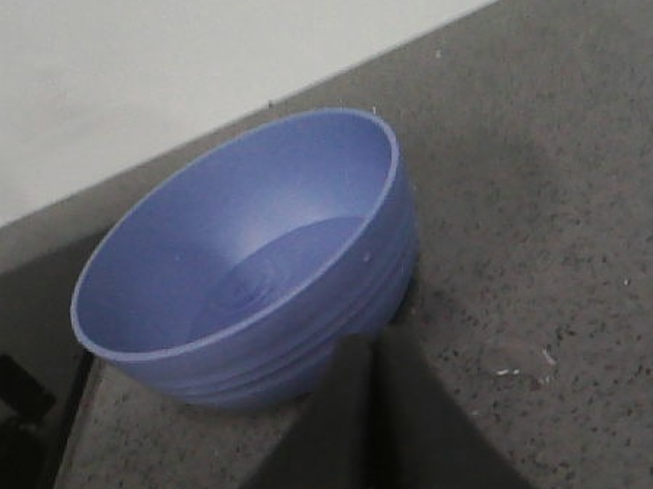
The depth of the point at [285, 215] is 393 millimetres.
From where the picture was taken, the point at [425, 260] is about 337 millimetres away.
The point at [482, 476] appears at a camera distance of 74 millimetres.
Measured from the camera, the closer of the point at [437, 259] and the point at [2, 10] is the point at [437, 259].
